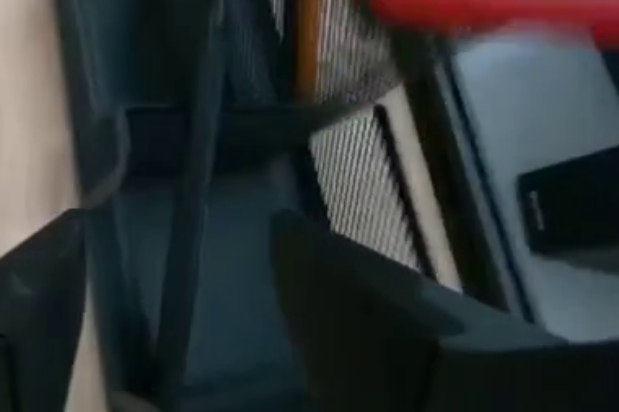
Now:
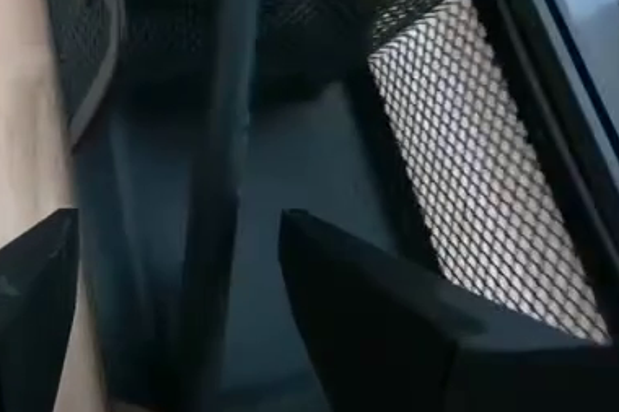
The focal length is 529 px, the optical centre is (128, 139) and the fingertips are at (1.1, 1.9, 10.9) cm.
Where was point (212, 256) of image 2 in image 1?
[184, 292]
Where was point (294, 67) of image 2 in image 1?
[250, 143]
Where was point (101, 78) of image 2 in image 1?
[111, 181]
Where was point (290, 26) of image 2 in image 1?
[249, 123]
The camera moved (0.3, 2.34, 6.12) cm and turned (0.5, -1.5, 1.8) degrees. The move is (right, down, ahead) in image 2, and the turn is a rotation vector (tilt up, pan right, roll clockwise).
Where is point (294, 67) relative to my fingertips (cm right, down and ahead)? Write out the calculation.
In image 1: (250, 143)
Lens distortion: small
Without the rotation = (250, 143) rotated by (-0.5, 1.5, -1.8) degrees = (265, 144)
Parallax in y = 144 − 67 = 77 px
Pixels from centre = 144 − 139 = 5 px
Depth = (focal length × move down − pixels from centre × move ahead) / parallax = (529 × 2.34 − 5 × 6.12) / 77 = (1237.86 − 30.6) / 77 = 1207.26 / 77 = 15.7 cm
Right of the camera = (x − centre x) × depth / focal length = (294 − 128) × 15.7 / 529 = 4.9 cm
Down from the camera = (y − centre y) × depth / focal length = (67 − 139) × 15.7 / 529 = -2.1 cm
Offset = (right, down, depth) − fingertips = (4.9, -2.1, 15.7) − (1.1, 1.9, 10.9) = (3.8, -4.0, 4.8) cm
Between the fingers? no
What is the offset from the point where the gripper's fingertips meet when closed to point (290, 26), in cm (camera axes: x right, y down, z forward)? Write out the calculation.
In image 1: (249, 123)
Lens distortion: small
Without the rotation = (249, 123) rotated by (-0.5, 1.5, -1.8) degrees = (263, 123)
Parallax in y = 123 − 26 = 97 px
Pixels from centre = 123 − 139 = -16 px
Depth = (focal length × move down − pixels from centre × move ahead) / parallax = (529 × 2.34 − (-16) × 6.12) / 97 = (1237.86 − (-97.92)) / 97 = 1335.78 / 97 = 13.8 cm
Right of the camera = (x − centre x) × depth / focal length = (290 − 128) × 13.8 / 529 = 4.2 cm
Down from the camera = (y − centre y) × depth / focal length = (26 − 139) × 13.8 / 529 = -2.9 cm
Offset = (right, down, depth) − fingertips = (4.2, -2.9, 13.8) − (1.1, 1.9, 10.9) = (3.1, -4.8, 2.9) cm
Between the fingers? no
